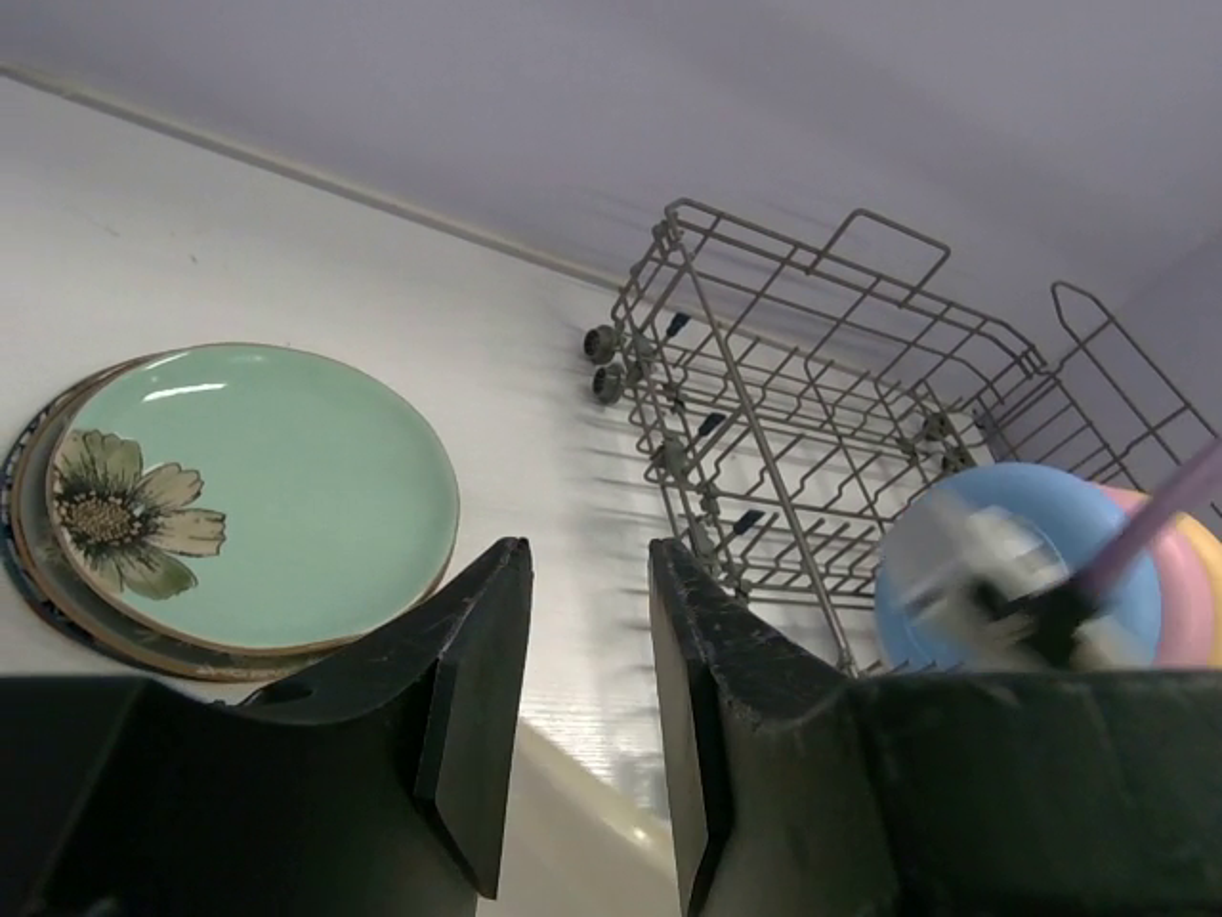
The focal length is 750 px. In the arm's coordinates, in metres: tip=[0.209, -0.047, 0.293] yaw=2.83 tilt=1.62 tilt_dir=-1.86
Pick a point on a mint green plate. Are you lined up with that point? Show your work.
Mint green plate: pixel (252, 497)
Spot straight below the gripper: (315, 882)
Offset right in the image ≈ -0.085 m
Offset up in the image ≈ 0.169 m
Image right, in the arm's axes = (cos(yaw), sin(yaw)) = (cos(2.83), sin(2.83)) = (-0.952, 0.307)
Image up, in the arm's axes = (-sin(yaw), cos(yaw)) = (-0.307, -0.952)
Move = offset right · image right + offset up · image up = -0.085 · (-0.952, 0.307) + 0.169 · (-0.307, -0.952) = (0.029, -0.187) m
Target = tip + move = (0.209, -0.047) + (0.029, -0.187) = (0.238, -0.234) m
Distance to move = √(0.029² + (-0.187)²) = 0.189 m
Lined up (within 0.02 m)? 0.189 ≥ 0.02, so no
